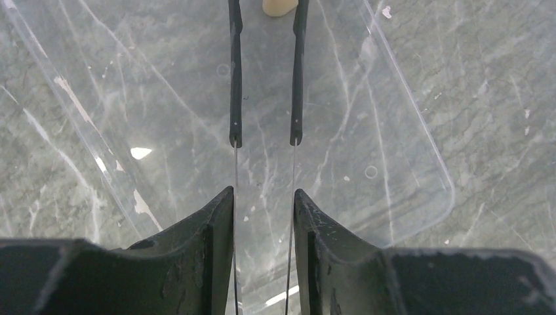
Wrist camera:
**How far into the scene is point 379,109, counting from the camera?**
23.8 cm.

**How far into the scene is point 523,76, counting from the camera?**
23.7 cm.

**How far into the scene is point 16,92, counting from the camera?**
23.2 cm.

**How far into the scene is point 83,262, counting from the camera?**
3.6 cm.

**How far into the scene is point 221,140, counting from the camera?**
23.9 cm.

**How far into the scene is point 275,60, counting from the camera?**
23.3 cm.

